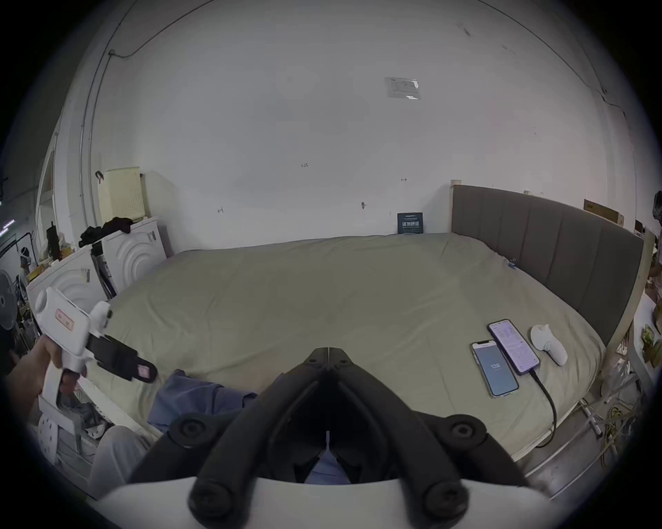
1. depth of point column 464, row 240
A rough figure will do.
0.85 metres
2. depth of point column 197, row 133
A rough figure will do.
0.99 metres
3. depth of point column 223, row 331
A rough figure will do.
0.45 metres
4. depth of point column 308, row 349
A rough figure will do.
0.39 metres
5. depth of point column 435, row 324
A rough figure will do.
0.42 metres
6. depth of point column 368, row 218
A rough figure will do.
1.21 metres
